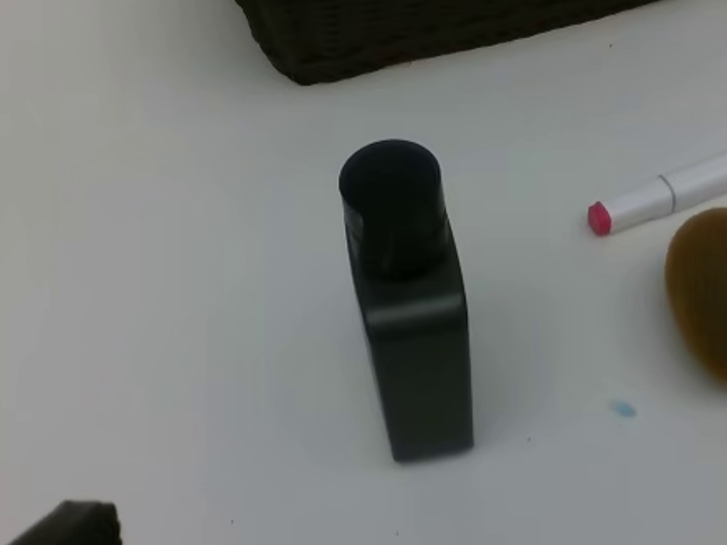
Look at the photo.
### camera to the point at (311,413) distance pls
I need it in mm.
I'd estimate 424 mm.

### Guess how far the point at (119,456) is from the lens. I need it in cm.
It's roughly 42.2 cm from the lens.

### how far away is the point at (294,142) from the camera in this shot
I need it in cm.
About 51.9 cm from the camera.

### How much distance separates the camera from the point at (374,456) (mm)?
About 409 mm.

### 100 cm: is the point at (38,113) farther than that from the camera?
No.

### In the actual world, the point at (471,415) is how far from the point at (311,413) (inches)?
~3.1 in

